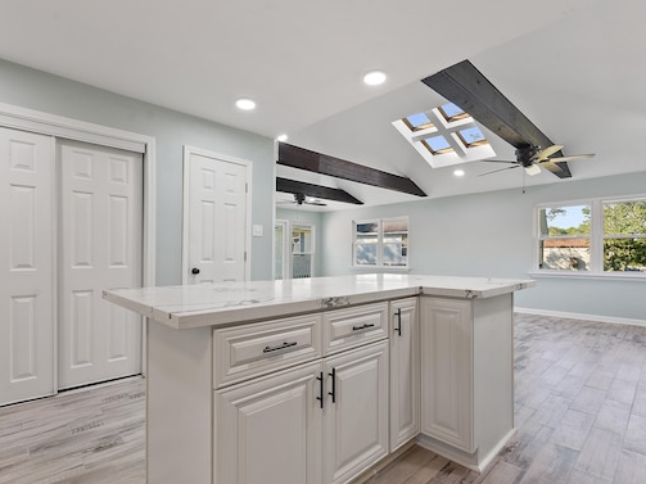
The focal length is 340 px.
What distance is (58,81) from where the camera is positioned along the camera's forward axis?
2.50m

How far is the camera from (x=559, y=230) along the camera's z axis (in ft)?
19.0

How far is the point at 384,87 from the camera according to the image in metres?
2.66

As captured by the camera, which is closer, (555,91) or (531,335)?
(555,91)

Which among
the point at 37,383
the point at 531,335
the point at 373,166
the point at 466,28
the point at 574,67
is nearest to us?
the point at 466,28

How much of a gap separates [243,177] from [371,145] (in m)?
2.74

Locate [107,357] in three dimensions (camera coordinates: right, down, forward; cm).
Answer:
(-170, 92, 269)

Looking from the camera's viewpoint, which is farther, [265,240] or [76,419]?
[265,240]

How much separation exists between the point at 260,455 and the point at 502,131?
13.2 ft

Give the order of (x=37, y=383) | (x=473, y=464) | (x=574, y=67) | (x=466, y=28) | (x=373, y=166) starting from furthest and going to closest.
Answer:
1. (x=373, y=166)
2. (x=574, y=67)
3. (x=37, y=383)
4. (x=466, y=28)
5. (x=473, y=464)

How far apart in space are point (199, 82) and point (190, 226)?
1.19 metres

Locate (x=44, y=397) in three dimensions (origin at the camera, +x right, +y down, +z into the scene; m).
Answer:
(-1.97, 1.10, 2.40)

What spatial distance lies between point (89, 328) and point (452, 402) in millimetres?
2618

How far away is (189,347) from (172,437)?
37 cm

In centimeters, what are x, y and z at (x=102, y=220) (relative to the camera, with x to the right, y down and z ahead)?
(-172, -17, 269)

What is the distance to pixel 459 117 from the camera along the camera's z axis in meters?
4.84

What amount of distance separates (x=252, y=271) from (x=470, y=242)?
487 cm

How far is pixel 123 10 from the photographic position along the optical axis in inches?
73.1

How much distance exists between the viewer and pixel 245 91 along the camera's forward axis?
2.71m

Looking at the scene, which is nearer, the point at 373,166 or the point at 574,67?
the point at 574,67

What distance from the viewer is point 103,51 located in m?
2.21

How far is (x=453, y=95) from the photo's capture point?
3149 millimetres

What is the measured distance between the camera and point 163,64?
7.72ft
